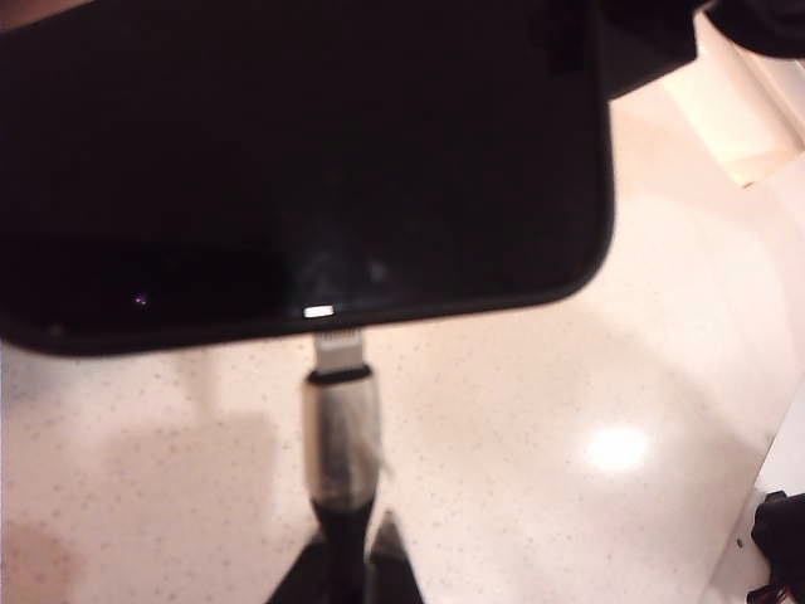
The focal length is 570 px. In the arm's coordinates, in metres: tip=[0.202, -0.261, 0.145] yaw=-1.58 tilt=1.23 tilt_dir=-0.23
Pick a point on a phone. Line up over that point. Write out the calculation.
Phone: at (303, 165)
Going straight down, the gripper lands at: (234, 597)
Gap right in the image ≈ -0.033 m, after correcting for the viewing angle (in raw pixels, the point is right of the landing spot)
Gap up in the image ≈ 0.023 m
Image right, in the arm's axes = (cos(yaw), sin(yaw)) = (cos(-1.58), sin(-1.58)) = (-0.009, -1.000)
Image up, in the arm's axes = (-sin(yaw), cos(yaw)) = (1.000, -0.009)
Move = gap right * image right + gap up * image up = -0.033 * (-0.009, -1.000) + 0.023 * (1.000, -0.009) = (0.023, 0.033) m
Target = tip + move = (0.202, -0.261) + (0.023, 0.033) = (0.225, -0.228) m
Length of the move = sqrt(0.023^2 + 0.033^2) = 0.040 m
Lined up before the move (within 0.02 m)? 0.040 >= 0.02, so no
